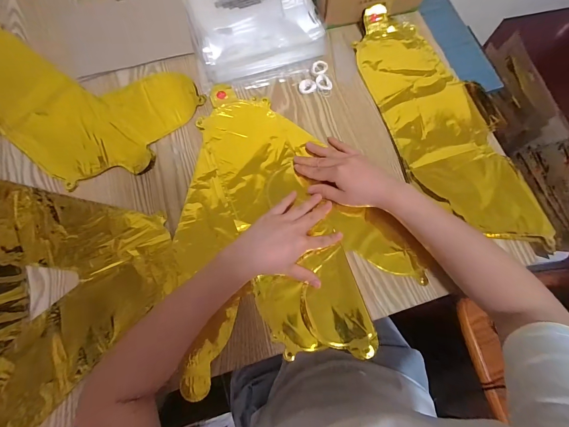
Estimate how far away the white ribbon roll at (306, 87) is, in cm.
47.7
